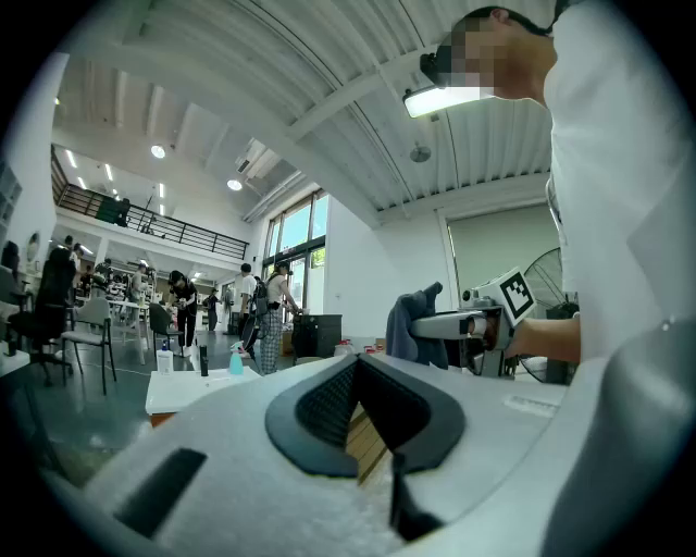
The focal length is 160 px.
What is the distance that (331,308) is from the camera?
10.573 ft

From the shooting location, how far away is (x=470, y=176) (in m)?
1.838

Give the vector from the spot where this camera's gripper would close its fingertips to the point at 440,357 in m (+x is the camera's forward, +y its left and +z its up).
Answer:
(0.094, -0.120, -0.063)

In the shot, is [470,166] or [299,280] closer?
[470,166]

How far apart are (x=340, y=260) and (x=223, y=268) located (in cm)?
506.3

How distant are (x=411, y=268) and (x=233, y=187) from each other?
6.252 meters

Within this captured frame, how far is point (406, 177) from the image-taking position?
2018 millimetres

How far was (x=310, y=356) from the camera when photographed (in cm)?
210.0

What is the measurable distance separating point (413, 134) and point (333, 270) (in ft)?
8.669

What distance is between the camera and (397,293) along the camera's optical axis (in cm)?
252.7

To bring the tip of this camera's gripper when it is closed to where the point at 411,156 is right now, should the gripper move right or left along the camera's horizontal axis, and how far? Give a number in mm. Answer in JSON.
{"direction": "right", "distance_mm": 556}

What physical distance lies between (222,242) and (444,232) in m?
7.067

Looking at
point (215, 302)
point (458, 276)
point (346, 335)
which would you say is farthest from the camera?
point (215, 302)

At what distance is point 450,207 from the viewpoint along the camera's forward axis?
7.318 feet

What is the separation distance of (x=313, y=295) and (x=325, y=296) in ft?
2.293

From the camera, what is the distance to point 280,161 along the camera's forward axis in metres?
4.175

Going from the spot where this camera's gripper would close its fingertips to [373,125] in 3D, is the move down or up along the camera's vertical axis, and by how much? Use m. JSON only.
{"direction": "up", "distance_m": 1.561}

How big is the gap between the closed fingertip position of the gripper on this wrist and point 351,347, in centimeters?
209.4

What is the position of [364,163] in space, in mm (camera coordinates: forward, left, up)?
(1809, -171, 1399)

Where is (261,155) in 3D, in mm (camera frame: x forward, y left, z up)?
(3819, 2627, 3552)

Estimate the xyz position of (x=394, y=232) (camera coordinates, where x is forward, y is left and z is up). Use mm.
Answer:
(2723, -741, 751)

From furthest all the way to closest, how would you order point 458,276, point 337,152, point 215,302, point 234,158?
1. point 215,302
2. point 234,158
3. point 458,276
4. point 337,152

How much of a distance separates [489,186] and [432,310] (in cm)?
290.3

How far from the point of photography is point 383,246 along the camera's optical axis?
2796 millimetres

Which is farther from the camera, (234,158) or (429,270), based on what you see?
(234,158)

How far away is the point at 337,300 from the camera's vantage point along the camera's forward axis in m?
3.162

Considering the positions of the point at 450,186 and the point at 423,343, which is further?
the point at 450,186
